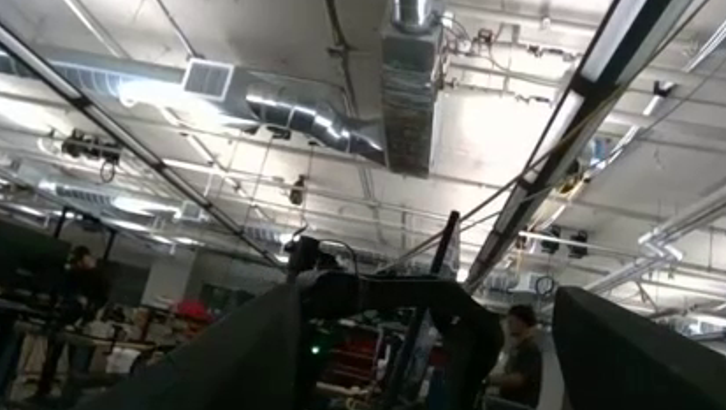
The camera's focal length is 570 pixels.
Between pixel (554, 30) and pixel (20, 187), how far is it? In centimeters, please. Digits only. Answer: 451
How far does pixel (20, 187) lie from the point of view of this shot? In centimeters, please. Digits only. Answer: 492
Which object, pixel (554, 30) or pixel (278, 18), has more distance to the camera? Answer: pixel (278, 18)
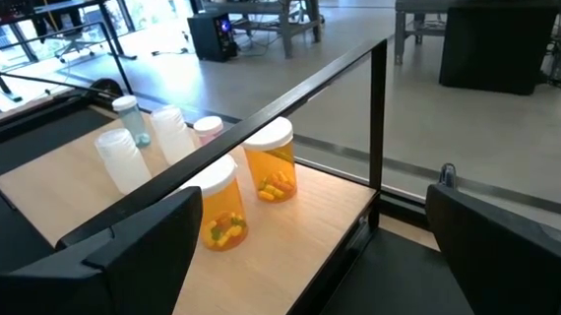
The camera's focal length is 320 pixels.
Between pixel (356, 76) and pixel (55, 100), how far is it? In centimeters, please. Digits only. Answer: 242
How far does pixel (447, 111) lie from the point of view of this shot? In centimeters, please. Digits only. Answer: 218
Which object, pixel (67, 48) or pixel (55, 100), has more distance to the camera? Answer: pixel (67, 48)
